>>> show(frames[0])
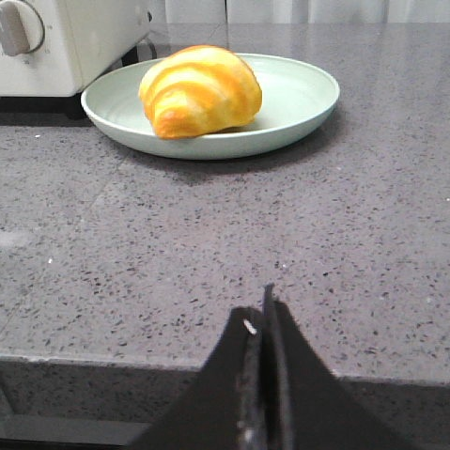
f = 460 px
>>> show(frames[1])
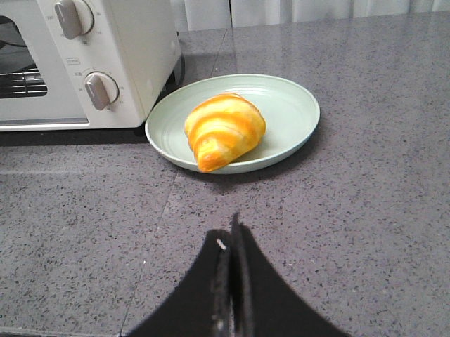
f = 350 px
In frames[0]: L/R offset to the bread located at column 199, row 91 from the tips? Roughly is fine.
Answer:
left 36 millimeters
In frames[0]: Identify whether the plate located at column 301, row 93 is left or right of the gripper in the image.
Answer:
right
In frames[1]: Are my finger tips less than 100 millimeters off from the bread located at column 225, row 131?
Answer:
no
